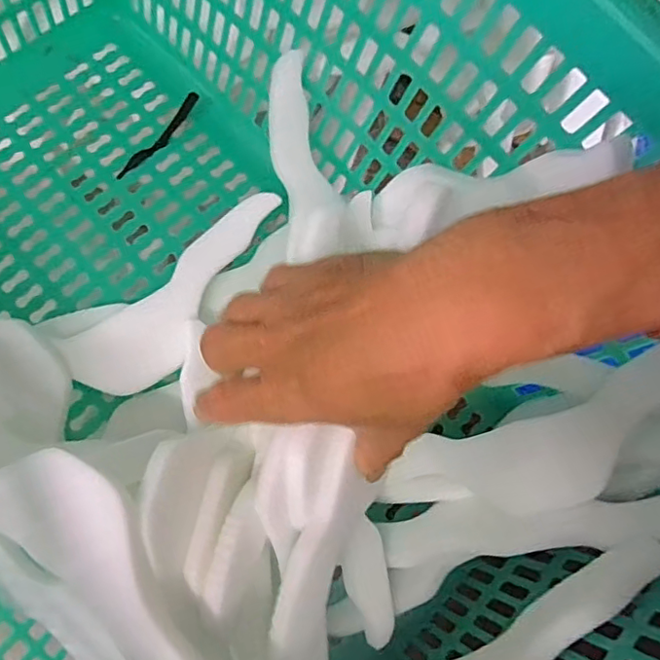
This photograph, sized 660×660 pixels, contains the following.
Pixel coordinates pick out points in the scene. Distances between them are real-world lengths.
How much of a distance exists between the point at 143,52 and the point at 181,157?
9.5 centimetres

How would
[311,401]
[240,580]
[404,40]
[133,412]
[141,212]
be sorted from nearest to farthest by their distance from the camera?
1. [311,401]
2. [240,580]
3. [404,40]
4. [133,412]
5. [141,212]

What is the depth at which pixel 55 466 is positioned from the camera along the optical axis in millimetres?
274

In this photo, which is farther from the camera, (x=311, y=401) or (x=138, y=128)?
(x=138, y=128)

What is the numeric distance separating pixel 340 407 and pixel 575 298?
0.096 m

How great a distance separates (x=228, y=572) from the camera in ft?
0.914

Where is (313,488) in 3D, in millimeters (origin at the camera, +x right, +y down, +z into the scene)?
(-10, 83, 295)

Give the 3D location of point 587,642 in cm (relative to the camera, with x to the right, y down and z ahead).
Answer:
(12.4, 15.4, 29.2)

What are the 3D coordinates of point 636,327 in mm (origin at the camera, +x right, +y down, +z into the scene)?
(94, 0, 195)

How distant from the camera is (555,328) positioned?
199 mm

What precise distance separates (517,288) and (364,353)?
60mm

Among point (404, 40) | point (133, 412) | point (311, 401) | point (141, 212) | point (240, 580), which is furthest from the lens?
point (141, 212)

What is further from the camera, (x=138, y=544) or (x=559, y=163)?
(x=559, y=163)

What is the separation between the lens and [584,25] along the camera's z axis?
10.21 inches

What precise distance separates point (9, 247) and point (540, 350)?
36.0 cm

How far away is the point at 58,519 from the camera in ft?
0.873

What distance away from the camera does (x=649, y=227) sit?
192 mm

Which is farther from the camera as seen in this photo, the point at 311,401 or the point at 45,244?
the point at 45,244

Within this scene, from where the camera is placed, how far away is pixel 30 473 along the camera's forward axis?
0.276m

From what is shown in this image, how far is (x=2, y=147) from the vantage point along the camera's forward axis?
0.406 meters

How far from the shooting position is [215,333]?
286 mm

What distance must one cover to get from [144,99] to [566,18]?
12.22 inches

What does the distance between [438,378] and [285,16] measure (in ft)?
0.884
